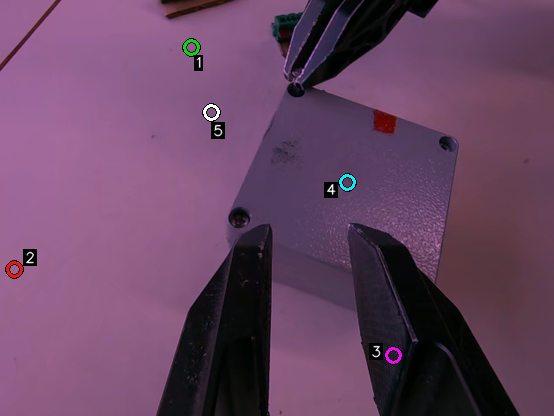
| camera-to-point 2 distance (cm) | 15.7 |
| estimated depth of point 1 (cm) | 22.1 |
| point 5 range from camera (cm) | 20.2 |
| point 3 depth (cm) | 6.3 |
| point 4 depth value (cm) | 13.0 |
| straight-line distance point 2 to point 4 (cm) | 15.7 |
